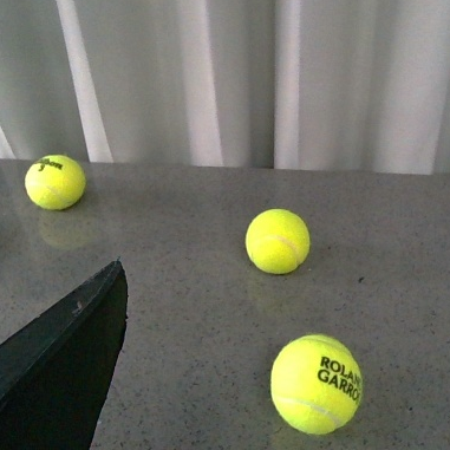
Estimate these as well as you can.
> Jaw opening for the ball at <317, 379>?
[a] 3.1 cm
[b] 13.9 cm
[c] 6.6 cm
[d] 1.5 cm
[c] 6.6 cm
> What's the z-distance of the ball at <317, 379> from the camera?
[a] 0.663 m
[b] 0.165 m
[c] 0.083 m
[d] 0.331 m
[d] 0.331 m
